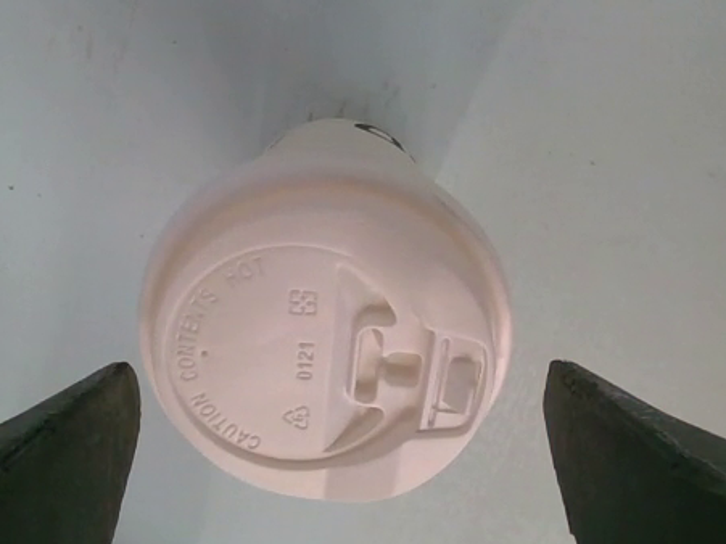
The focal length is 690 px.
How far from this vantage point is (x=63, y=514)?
108 millimetres

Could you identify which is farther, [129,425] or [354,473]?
[354,473]

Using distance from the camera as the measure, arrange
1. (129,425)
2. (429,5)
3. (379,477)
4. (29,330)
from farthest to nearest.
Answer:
(29,330) > (429,5) > (379,477) > (129,425)

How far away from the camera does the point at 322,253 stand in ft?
0.473

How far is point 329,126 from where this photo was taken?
23.5 cm

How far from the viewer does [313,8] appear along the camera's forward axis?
236mm

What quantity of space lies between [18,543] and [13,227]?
0.205 metres

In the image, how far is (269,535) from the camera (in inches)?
13.37

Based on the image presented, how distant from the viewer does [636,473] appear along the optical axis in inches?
4.01

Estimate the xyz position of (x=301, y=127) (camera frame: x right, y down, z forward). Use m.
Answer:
(-0.022, -0.051, 0.246)

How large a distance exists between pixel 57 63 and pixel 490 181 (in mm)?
161

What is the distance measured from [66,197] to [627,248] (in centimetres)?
21.8

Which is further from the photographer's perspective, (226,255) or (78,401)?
(226,255)

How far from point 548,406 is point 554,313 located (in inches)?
5.74

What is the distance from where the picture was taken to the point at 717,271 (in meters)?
0.278

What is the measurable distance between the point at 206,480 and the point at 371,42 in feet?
0.694

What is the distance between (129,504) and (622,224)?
0.258m

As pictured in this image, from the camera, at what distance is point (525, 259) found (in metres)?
0.276

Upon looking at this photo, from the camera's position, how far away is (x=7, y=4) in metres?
0.233

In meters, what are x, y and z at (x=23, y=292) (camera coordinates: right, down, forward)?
(-0.140, 0.008, 0.280)

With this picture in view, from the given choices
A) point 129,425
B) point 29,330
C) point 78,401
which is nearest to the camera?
point 78,401

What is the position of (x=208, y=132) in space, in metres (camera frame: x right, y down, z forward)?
(-0.057, -0.051, 0.253)

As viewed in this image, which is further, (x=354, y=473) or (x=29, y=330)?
(x=29, y=330)
